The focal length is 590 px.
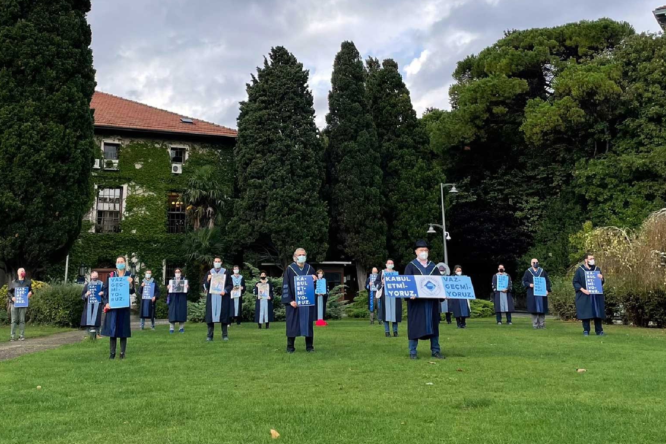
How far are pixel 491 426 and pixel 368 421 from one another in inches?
44.0

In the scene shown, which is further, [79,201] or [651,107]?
[651,107]

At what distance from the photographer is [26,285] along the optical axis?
16.7 metres

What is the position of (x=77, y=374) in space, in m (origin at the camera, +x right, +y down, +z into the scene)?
(-3.86, 2.30, 8.82)

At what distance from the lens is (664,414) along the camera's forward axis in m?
5.76

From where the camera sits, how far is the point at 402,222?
37006mm

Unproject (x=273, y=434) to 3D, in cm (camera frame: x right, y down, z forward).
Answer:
(-52, 185, 515)

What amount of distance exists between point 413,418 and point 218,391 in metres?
2.59

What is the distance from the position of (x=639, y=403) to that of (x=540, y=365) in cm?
309

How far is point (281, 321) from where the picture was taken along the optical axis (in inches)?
1027

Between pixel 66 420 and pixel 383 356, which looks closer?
pixel 66 420

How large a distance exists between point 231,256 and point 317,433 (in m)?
29.2

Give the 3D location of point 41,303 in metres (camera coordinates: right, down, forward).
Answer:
(-11.01, 3.09, 22.06)

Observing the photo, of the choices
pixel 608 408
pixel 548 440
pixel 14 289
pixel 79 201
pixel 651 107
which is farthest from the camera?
pixel 651 107

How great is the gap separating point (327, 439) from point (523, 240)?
125ft

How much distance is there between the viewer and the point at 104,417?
5.84 m

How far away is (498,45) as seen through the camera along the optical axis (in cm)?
4088

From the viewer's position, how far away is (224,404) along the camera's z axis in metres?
6.38

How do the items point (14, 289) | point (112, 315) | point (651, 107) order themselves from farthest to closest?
point (651, 107), point (14, 289), point (112, 315)

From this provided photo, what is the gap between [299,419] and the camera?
5659 millimetres

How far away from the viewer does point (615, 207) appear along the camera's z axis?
34200mm

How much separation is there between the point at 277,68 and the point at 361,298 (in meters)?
15.0

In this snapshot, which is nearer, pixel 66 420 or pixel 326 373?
pixel 66 420
